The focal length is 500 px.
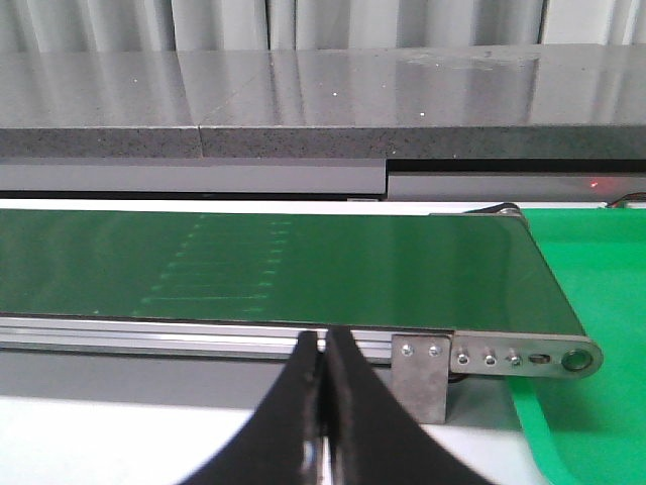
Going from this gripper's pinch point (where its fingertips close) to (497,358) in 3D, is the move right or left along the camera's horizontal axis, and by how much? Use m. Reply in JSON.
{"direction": "right", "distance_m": 0.097}

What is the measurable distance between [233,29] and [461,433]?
1.079 m

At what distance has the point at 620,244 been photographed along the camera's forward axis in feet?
1.623

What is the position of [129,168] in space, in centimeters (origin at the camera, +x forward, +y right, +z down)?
(63.3, -24.1, -7.9)

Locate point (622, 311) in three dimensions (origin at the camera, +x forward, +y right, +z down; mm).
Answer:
(405, 244, 65)

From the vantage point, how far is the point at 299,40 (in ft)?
3.792

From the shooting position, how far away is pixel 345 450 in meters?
0.070

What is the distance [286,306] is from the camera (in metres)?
0.314

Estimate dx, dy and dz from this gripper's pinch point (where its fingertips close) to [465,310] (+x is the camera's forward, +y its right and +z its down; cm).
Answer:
(18.8, 8.6, 1.7)

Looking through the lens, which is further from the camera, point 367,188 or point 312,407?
point 367,188

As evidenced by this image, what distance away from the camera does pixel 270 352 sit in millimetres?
306

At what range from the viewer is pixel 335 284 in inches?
13.18

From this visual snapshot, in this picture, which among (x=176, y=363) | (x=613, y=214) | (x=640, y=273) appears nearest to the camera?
(x=176, y=363)

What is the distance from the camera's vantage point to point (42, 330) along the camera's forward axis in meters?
0.314

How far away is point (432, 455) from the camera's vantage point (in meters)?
0.067

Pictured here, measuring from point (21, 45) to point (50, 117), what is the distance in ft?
2.603

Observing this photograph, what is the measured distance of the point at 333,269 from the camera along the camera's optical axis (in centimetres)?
35.2

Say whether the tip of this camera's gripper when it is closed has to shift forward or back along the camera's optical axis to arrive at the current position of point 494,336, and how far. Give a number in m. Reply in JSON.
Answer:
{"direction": "forward", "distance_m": 0.165}

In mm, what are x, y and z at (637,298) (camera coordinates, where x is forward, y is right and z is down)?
(419, 265, 56)

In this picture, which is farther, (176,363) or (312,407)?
(176,363)

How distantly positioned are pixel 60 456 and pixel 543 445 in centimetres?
28.0

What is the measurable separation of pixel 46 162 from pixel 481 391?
0.582m

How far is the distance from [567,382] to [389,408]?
0.313 metres

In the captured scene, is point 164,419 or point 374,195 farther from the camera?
point 374,195

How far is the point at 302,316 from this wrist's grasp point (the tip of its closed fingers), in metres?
0.190

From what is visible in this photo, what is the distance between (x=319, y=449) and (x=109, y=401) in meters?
0.316

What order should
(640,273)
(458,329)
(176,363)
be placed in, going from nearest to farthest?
(458,329) → (176,363) → (640,273)
